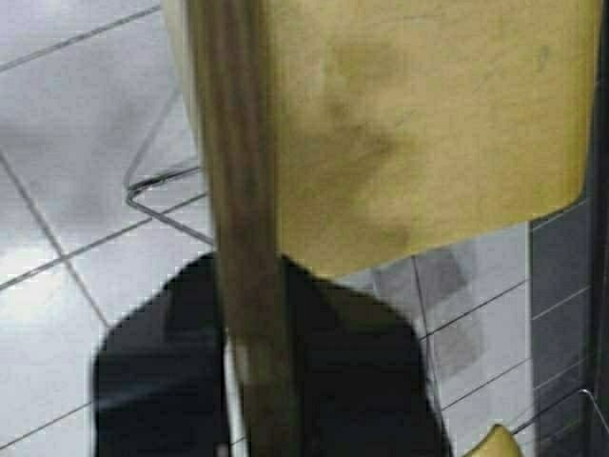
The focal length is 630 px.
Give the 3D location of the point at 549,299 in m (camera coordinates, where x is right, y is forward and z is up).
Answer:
(0.529, 1.354, -0.117)

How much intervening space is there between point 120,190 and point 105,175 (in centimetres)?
3.0

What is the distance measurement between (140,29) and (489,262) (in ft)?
2.533

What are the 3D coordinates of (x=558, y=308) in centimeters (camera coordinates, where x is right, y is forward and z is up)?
(55.9, 138.3, -14.0)

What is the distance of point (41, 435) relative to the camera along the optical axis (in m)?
0.960

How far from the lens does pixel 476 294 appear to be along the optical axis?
1246 millimetres

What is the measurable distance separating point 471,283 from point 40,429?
80.1 cm

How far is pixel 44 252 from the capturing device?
0.848 metres

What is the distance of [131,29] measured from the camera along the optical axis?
77.2 centimetres

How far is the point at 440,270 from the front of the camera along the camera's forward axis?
1173 millimetres

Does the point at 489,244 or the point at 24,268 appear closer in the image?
the point at 24,268

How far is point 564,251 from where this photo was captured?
4.257 ft

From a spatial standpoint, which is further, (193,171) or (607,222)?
(607,222)

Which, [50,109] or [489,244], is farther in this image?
[489,244]

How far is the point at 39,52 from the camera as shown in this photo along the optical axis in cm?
74.1

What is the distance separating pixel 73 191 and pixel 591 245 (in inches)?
40.96

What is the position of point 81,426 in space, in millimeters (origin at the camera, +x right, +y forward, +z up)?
(-347, 985, -283)

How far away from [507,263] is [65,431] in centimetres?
85.3

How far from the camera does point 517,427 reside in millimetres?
1533

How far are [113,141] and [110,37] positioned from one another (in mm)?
131

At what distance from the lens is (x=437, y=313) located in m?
1.226
